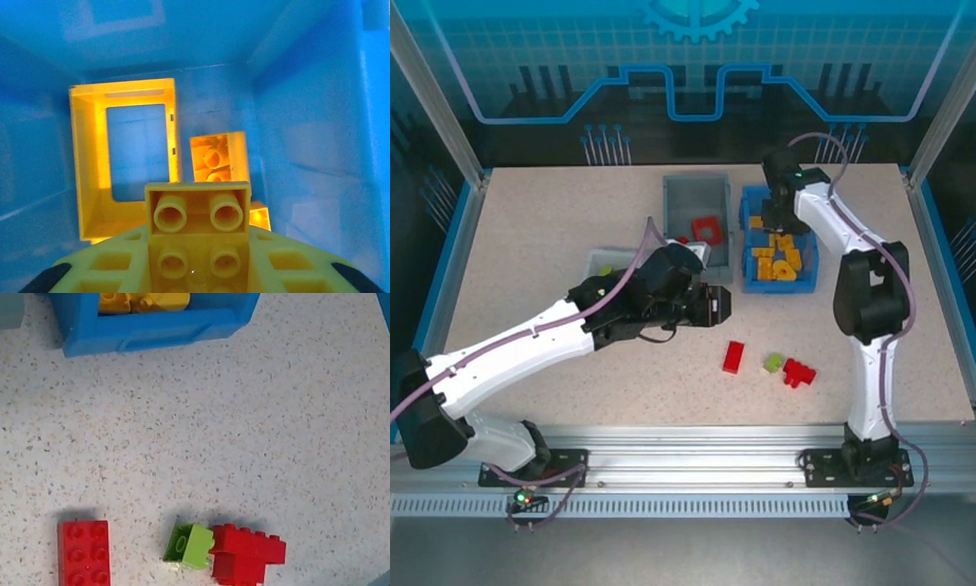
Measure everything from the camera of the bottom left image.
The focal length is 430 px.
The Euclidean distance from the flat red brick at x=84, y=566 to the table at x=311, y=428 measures 27.9 centimetres.
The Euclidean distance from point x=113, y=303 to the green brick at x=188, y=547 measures 19.7 centimetres.
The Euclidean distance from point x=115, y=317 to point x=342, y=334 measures 32.1 centimetres.
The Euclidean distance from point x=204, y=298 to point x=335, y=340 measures 19.9 centimetres.
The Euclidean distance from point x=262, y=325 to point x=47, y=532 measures 29.7 centimetres.
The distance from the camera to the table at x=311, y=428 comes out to 45.8 centimetres.
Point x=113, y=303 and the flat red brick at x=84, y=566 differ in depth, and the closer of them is the flat red brick at x=84, y=566.
